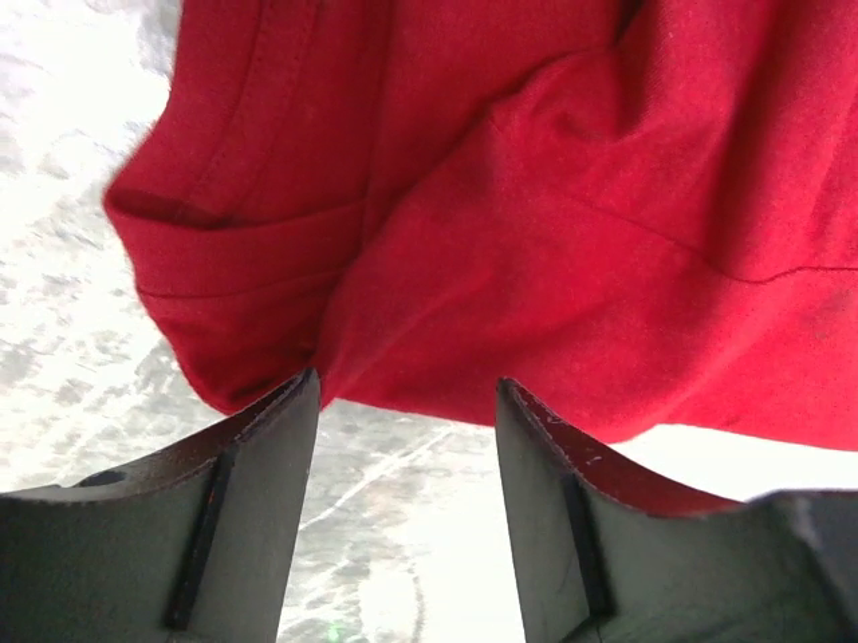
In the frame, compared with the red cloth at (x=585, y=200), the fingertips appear lower.
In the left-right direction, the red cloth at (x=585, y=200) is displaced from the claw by 0.050m right.
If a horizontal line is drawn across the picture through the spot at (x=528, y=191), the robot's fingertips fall below it.
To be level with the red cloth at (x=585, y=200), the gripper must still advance 0.040m.
